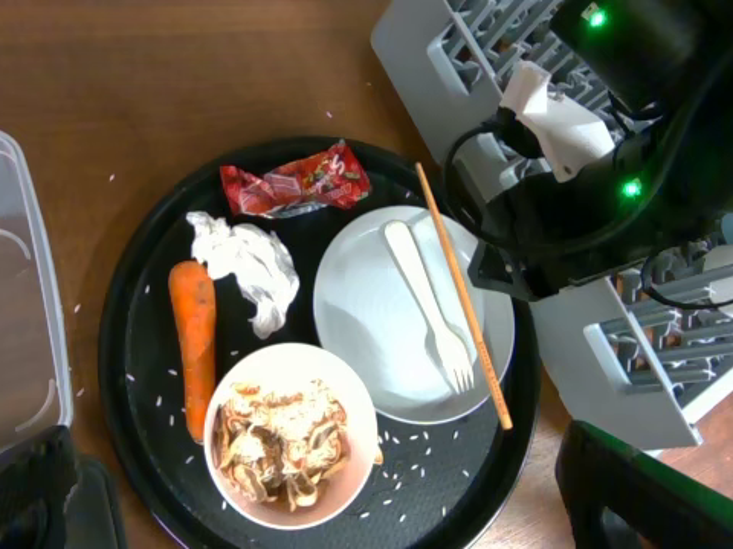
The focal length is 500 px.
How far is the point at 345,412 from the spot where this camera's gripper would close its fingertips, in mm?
285

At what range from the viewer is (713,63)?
208 millimetres

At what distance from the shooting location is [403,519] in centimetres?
38.9

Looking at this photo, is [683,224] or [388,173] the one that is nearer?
[683,224]

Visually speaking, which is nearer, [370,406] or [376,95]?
[370,406]

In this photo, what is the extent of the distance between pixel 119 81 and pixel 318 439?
0.341 m

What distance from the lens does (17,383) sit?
316 millimetres

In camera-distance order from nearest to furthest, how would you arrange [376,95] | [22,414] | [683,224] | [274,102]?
[683,224] → [22,414] → [274,102] → [376,95]

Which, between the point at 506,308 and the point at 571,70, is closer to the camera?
the point at 506,308

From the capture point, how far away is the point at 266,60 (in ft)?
1.542

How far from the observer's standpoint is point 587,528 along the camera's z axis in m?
0.090

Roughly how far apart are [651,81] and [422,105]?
0.298 meters

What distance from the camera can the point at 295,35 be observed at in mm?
491

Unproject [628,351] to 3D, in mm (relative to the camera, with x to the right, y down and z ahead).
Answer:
(211, 63, 420)

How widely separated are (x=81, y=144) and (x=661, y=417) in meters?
0.508

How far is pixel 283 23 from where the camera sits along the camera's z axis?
1.607ft

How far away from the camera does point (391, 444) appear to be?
0.403 metres

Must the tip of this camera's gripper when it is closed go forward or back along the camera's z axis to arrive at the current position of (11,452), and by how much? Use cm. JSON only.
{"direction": "back", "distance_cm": 2.0}

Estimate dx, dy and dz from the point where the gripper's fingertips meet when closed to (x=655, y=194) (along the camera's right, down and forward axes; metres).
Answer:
(0.146, -0.072, 0.151)

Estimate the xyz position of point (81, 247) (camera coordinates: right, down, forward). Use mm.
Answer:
(-216, -20, 357)

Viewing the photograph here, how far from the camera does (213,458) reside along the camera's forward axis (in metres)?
0.315

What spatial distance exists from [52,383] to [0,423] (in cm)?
3.9

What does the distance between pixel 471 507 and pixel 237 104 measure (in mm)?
401

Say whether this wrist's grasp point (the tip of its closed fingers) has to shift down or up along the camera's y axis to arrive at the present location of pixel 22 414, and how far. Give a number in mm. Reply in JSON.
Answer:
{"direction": "down", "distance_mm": 61}

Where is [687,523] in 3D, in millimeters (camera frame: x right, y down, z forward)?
(41, 32, 67)

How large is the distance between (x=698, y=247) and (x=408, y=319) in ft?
1.172

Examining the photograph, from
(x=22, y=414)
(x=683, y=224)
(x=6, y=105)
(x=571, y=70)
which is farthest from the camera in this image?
(x=571, y=70)
